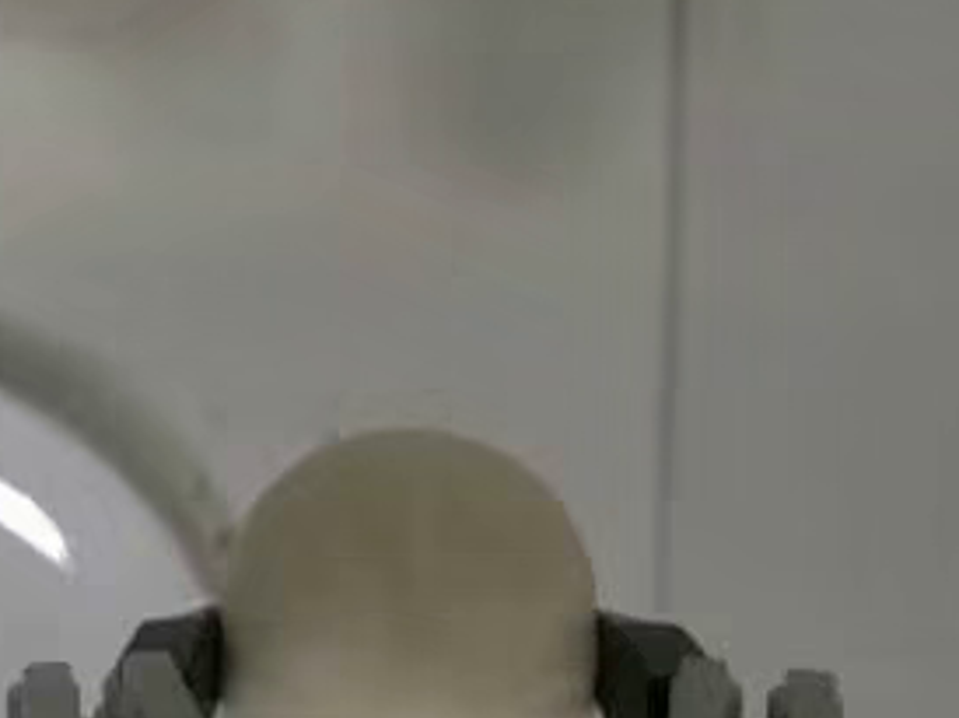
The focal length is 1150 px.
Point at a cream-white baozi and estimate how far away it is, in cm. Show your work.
Pixel: (407, 579)
Edge pixels: (225, 586), (593, 586)
Apparent size = 593 - 225 = 368 px
Real size ~ 7.0 cm
Depth = focal length * real size / apparent size = 1150 * 7.0 / 368 = 21.9 cm
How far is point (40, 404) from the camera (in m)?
0.433
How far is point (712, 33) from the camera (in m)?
0.507
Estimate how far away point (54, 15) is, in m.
0.443
